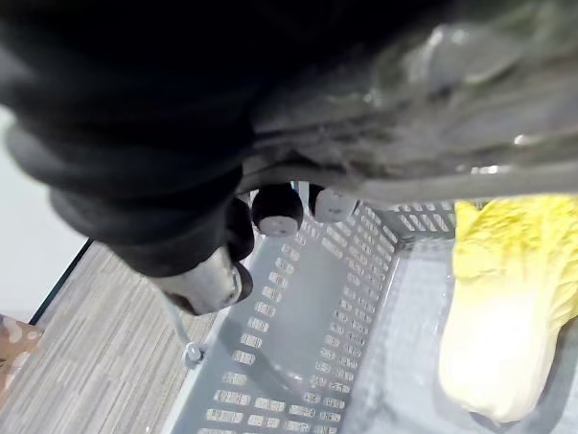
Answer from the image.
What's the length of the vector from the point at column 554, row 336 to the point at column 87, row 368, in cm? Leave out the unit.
146.2

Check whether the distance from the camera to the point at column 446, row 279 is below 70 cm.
yes

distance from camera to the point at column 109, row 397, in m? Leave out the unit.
0.926

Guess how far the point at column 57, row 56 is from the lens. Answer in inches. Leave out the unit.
1.7

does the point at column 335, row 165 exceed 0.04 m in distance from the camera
yes

